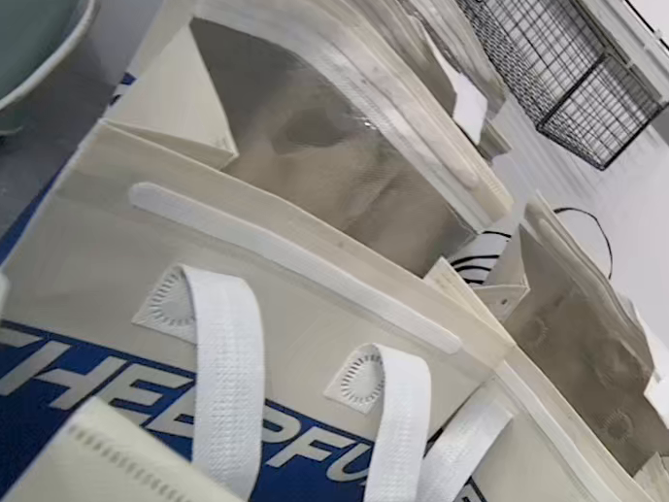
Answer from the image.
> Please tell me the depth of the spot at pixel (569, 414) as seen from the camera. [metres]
0.341 metres.
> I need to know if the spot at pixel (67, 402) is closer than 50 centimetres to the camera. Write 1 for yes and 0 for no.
1
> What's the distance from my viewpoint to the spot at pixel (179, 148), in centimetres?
26.2 centimetres.
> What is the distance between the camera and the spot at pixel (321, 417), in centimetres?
32.3 centimetres.
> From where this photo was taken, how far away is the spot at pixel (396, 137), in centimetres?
37.3 centimetres.
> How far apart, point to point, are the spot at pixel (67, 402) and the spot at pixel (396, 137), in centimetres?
19.3 centimetres.
